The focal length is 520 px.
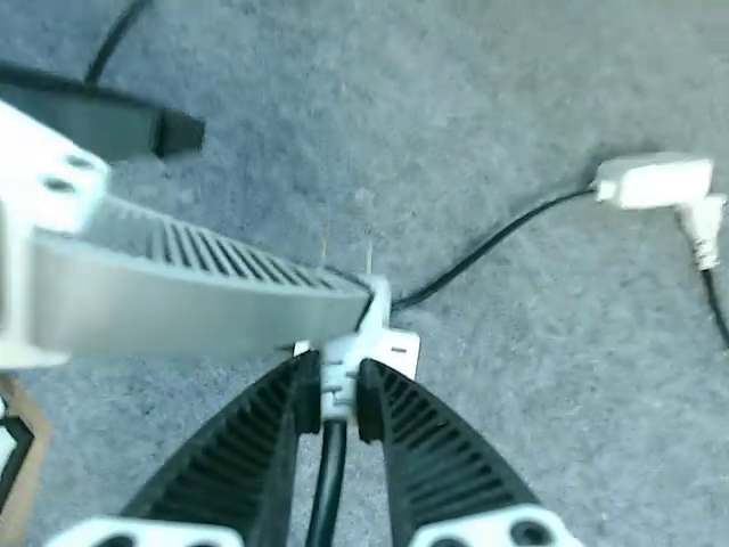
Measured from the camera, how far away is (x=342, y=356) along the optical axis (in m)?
0.14

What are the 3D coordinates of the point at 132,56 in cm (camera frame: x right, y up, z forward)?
(-13.2, 12.4, 30.2)

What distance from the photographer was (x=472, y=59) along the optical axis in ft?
1.09

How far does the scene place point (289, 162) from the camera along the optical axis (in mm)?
294

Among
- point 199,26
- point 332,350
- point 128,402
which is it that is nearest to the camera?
point 332,350

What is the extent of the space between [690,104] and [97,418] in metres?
0.40

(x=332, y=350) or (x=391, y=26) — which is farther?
(x=391, y=26)

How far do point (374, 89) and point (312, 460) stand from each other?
215 mm

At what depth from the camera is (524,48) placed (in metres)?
0.34

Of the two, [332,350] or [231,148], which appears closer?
[332,350]

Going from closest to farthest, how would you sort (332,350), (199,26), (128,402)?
(332,350) < (128,402) < (199,26)

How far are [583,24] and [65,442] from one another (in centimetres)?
39.5

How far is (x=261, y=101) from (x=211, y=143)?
3.9 cm

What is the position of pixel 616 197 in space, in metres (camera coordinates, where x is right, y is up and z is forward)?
(0.146, 0.041, 0.295)

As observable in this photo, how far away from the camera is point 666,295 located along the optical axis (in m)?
0.30

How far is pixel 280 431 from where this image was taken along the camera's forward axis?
0.334 feet

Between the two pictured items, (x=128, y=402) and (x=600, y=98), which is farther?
(x=600, y=98)

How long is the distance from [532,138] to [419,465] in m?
0.27

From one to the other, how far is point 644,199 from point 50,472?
33.4 cm

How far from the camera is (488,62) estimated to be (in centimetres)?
33.3

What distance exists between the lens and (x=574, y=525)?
10.21 inches

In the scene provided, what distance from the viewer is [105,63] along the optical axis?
0.972ft

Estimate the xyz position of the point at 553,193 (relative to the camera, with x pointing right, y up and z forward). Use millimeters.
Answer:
(115, 45, 310)
